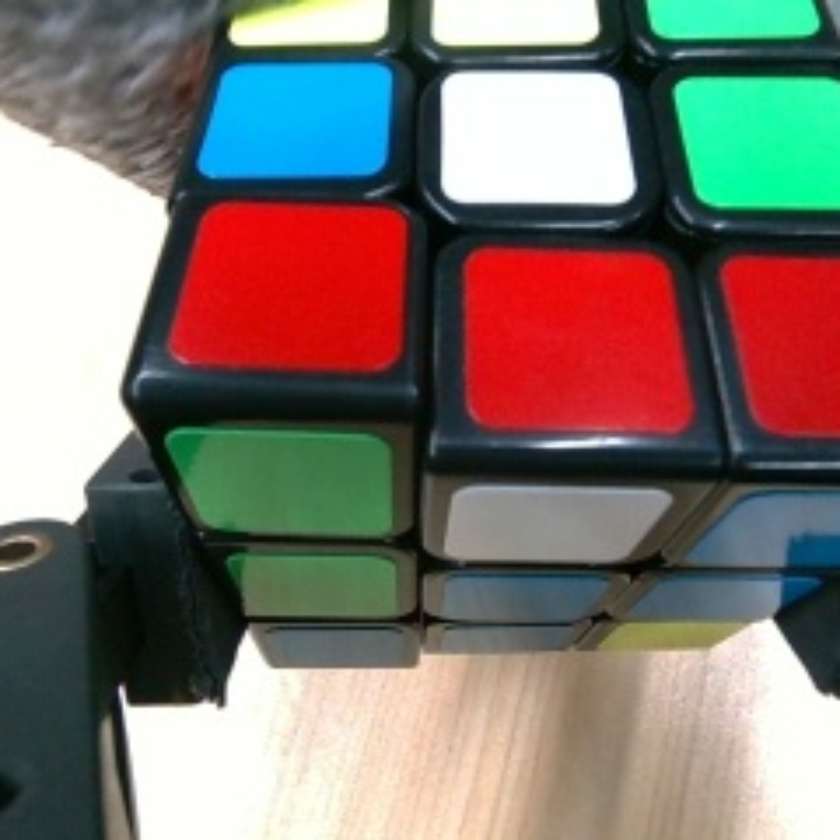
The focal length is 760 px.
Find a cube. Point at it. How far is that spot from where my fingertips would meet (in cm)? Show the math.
Where the fingertips would meet: at (512, 433), depth ≈ 11.2 cm
Cube: at (271, 376), depth ≈ 5.8 cm
Ahead = object depth - fingertip depth = 5.8 - 11.2 = -5.4 cm
Right of the fingertips ≈ -2.3 cm
Down from the fingertips ≈ -0.5 cm
Total distance = √(ahead² + right² + down²) = √((-5.4)² + (-2.3)² + (-0.5)²) = 5.9 cm
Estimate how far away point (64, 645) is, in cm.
6.1
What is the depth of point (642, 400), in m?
0.061
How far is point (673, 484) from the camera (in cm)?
6.1
